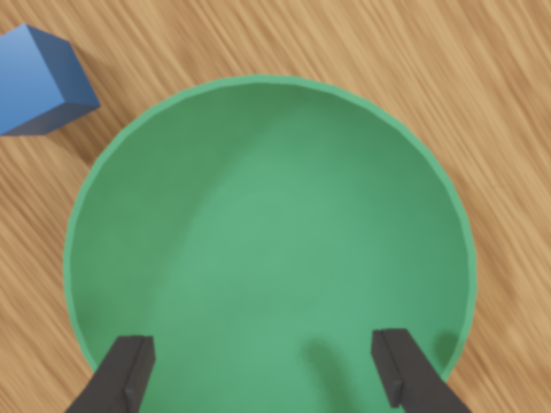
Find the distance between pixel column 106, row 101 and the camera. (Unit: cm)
21.7
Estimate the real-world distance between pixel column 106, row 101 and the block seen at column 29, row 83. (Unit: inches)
1.5
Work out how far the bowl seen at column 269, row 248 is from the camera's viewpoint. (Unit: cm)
22.1
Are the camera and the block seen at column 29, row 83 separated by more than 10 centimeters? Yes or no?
Yes
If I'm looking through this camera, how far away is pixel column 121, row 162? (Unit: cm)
18.0
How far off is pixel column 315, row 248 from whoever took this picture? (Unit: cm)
21.9
